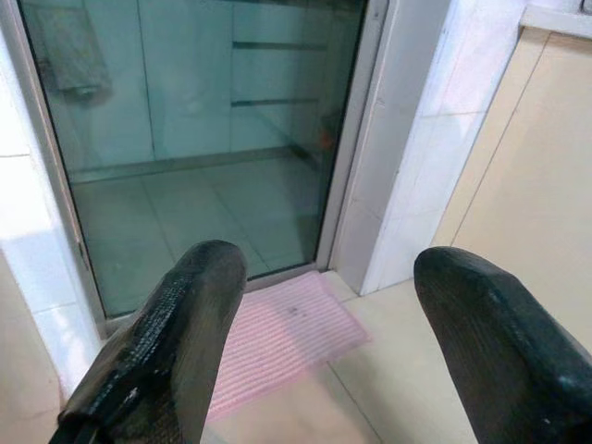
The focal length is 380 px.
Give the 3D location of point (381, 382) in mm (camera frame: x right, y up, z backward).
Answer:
(196, -367, -883)

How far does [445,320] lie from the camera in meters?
0.085

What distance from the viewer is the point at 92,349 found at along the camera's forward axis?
0.703 meters

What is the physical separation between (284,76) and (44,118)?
0.461 m

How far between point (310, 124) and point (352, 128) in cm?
10.1

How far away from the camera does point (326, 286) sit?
3.520 feet

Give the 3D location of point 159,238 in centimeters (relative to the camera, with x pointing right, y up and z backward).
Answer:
(-31.5, -3.2, -87.1)

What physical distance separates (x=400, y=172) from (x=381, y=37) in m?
0.285

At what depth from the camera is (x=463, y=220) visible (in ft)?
3.376

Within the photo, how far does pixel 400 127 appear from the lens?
825 millimetres

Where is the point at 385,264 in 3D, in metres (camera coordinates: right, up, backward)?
(0.244, -0.111, -1.056)

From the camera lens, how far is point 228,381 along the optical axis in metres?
0.833

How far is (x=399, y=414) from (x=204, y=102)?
2.650ft

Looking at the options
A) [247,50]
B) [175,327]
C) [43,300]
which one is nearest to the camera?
[175,327]

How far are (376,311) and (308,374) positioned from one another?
0.272 m

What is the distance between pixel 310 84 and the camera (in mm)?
827

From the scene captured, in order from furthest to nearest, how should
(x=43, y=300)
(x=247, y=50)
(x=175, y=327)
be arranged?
(x=247, y=50)
(x=43, y=300)
(x=175, y=327)

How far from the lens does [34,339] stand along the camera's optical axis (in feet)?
1.886

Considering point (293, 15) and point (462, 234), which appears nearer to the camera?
point (293, 15)

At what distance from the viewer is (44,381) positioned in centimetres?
58.8

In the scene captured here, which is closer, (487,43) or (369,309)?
(487,43)

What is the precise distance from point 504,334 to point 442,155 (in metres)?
0.884

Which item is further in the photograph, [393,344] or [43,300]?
[393,344]
